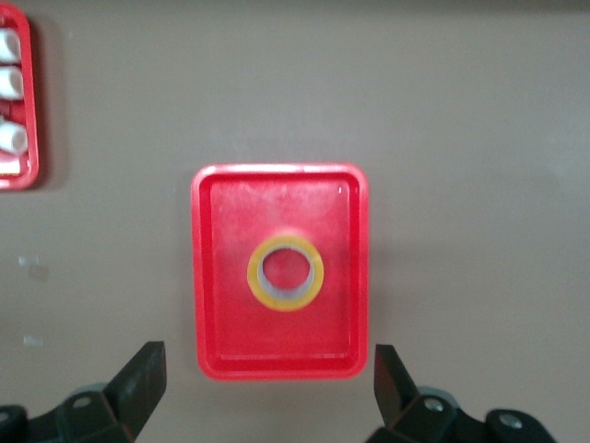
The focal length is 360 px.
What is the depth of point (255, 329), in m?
0.58
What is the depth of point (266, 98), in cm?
55.1
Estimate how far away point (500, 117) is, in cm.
55.5
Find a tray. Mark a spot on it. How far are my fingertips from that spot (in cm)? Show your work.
Where the fingertips would meet: at (273, 353), depth ≈ 16.4 cm
Tray: at (221, 323), depth ≈ 57.4 cm
Forward = object depth − fingertip depth = 57.4 − 16.4 = 41.0 cm
Right of the fingertips ≈ -11.1 cm
Down from the fingertips ≈ 10.2 cm
Straight-line distance = √(forward² + right² + down²) = √(41.0² + (-11.1)² + 10.2²) = 43.7 cm
